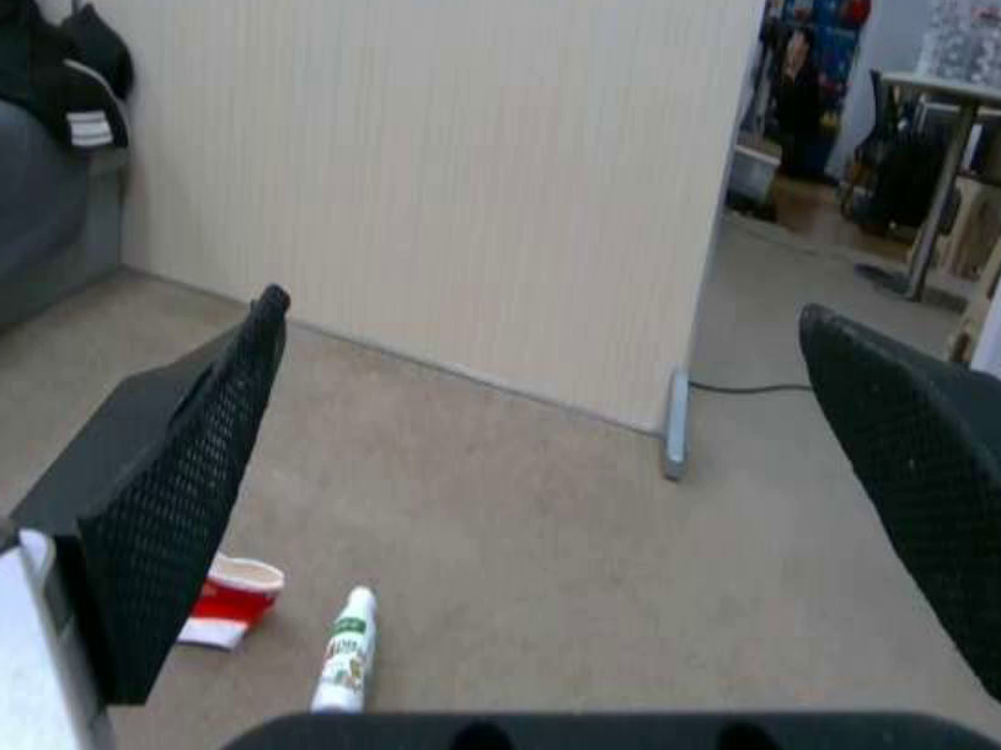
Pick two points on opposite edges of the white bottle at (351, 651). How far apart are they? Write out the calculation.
Physical size ≈ 4.6 cm
Edge pixels: (327, 646), (373, 656)
Apparent size = √((373 - 327)² + (656 - 646)²) = 47 px
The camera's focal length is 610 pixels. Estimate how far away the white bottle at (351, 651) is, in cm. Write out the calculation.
Distance = focal length × physical size / apparent size = 610 × 4.6 / 47 = 59.7 cm
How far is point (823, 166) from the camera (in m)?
5.775
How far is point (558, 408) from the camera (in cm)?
121.6
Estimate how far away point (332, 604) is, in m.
0.702
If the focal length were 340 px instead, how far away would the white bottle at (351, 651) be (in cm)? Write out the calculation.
Distance = focal length × physical size / apparent size = 340 × 4.6 / 47 = 33.3 cm
